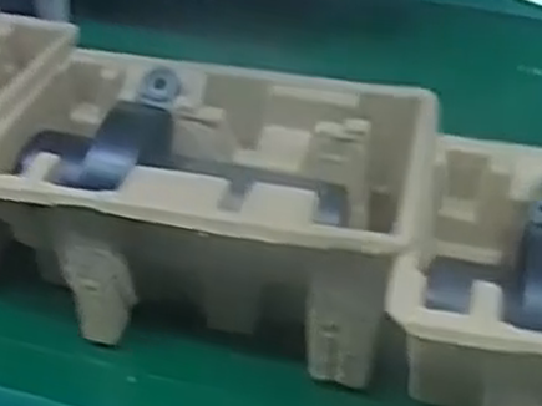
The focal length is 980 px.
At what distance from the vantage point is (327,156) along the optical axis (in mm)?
542

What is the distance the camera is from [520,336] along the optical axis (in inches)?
16.01

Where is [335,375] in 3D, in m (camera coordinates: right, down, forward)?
(0.034, 0.090, 0.516)

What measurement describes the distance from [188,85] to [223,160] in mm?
55

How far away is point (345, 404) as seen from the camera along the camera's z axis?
20.27 inches

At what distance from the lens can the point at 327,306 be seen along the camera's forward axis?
1.611 ft

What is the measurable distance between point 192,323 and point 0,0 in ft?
0.83

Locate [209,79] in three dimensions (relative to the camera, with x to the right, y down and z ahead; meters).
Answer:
(-0.035, -0.071, 0.562)

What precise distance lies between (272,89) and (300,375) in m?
0.16

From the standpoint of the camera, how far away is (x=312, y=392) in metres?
0.52

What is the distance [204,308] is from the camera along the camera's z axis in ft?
1.75

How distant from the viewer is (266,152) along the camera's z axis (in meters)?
0.56

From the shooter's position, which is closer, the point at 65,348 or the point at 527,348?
the point at 527,348

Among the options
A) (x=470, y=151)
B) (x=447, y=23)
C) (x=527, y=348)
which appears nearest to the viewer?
(x=527, y=348)

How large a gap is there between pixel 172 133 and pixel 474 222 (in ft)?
0.56

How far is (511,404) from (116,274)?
20.8 centimetres

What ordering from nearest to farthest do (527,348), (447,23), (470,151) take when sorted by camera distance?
1. (527,348)
2. (470,151)
3. (447,23)

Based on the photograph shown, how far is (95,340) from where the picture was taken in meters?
0.53

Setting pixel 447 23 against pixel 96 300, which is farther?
pixel 447 23

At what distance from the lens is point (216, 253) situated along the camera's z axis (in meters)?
0.52

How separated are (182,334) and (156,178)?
11.0cm

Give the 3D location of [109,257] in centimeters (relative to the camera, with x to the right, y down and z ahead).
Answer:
(-8.4, 2.8, 51.1)

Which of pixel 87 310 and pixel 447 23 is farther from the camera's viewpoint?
pixel 447 23
